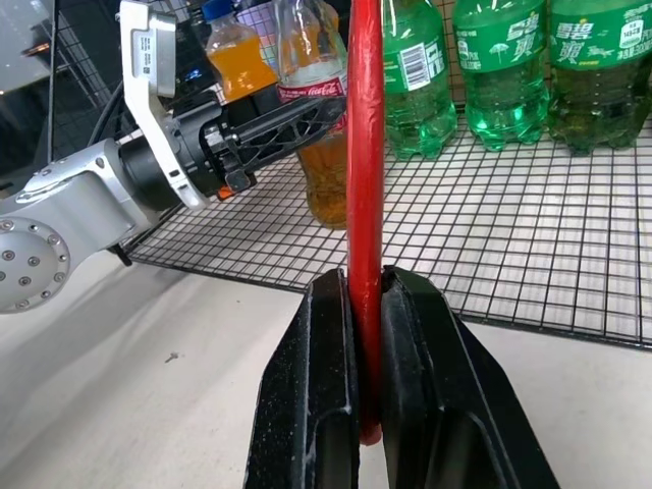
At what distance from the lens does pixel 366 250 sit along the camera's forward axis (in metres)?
0.07

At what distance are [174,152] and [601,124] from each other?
279 mm

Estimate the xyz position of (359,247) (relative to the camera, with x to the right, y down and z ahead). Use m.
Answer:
(0.007, 0.001, 0.075)

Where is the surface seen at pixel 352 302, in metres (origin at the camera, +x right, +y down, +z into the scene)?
(0.006, 0.011, 0.077)

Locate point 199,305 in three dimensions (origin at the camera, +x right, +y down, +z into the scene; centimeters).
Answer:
(-8.7, 4.4, 28.6)

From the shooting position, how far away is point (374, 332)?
0.248ft

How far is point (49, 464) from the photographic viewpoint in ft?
0.72

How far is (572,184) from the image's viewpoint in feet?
0.87

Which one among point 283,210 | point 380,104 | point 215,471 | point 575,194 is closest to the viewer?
point 380,104

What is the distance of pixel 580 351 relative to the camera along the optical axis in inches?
6.84

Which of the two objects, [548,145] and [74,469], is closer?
[74,469]

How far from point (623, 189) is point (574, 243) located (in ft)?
0.20

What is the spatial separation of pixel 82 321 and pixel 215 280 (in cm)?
11.7

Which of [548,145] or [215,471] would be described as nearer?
[215,471]

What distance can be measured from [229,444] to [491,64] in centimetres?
29.0

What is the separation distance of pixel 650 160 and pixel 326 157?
0.21m

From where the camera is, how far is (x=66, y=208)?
0.761 ft

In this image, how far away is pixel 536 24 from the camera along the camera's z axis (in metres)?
0.26

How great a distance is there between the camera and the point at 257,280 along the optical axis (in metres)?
0.28

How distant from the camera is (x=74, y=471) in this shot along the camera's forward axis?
8.24 inches

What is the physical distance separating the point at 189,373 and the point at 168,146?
13.3cm

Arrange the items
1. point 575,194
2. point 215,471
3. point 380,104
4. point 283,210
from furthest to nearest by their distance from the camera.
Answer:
point 283,210 > point 575,194 > point 215,471 > point 380,104
